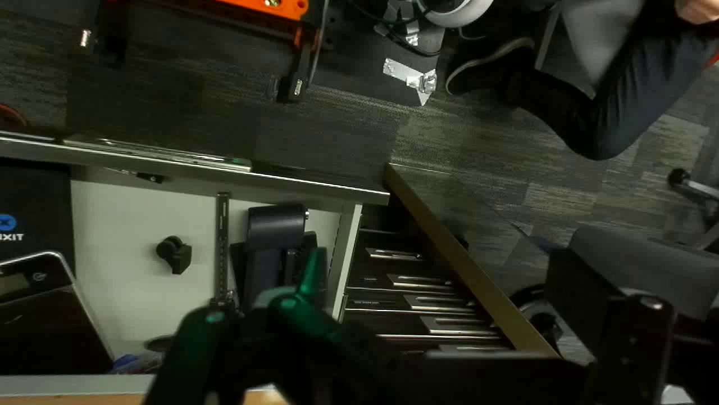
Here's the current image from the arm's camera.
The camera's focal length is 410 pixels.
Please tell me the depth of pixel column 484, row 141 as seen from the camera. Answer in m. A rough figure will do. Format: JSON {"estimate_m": 1.56}
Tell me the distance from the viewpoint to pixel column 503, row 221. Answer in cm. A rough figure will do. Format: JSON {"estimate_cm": 164}
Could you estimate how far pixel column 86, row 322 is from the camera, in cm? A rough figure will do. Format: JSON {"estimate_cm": 53}
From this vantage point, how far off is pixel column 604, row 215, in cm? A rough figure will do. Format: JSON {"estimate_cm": 182}
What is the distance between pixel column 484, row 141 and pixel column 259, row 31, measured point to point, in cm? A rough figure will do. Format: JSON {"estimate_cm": 120}
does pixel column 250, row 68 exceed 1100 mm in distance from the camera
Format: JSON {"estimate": false}
